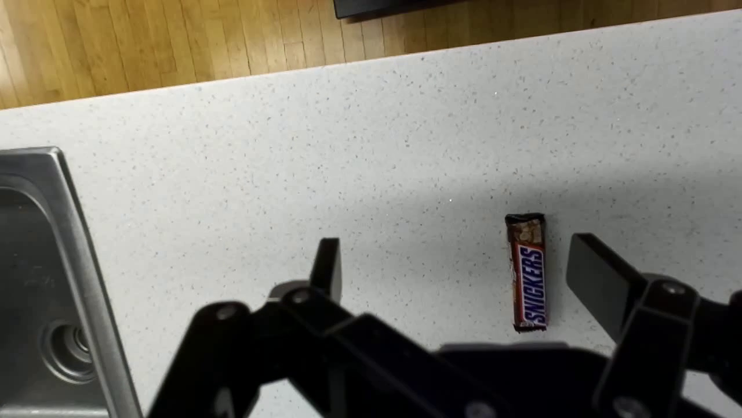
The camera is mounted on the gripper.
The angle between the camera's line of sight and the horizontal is 72 degrees.
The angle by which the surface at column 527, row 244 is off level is 7 degrees.
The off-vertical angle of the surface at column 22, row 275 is 85 degrees.
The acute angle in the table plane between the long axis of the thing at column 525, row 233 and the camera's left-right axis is 83 degrees.
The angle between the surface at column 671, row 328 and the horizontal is 89 degrees.
